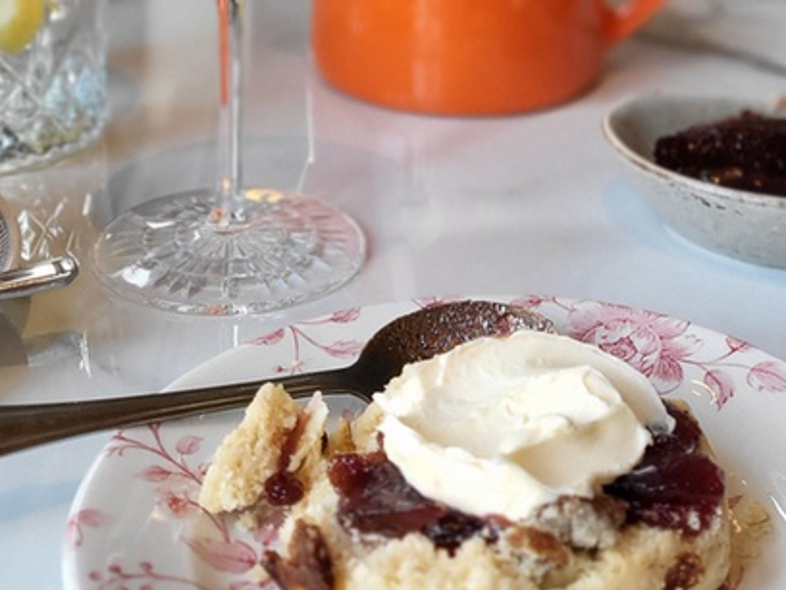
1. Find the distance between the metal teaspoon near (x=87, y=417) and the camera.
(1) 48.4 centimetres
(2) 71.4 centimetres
(1) 48.4 centimetres
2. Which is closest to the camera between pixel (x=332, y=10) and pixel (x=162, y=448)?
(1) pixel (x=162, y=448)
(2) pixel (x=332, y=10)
(1) pixel (x=162, y=448)
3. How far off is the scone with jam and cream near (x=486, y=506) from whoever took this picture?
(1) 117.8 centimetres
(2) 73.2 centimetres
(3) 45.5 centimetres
(3) 45.5 centimetres
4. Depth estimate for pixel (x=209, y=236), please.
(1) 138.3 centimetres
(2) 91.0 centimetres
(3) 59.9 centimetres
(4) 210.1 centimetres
(3) 59.9 centimetres
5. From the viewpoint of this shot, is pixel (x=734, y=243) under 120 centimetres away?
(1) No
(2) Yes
(2) Yes
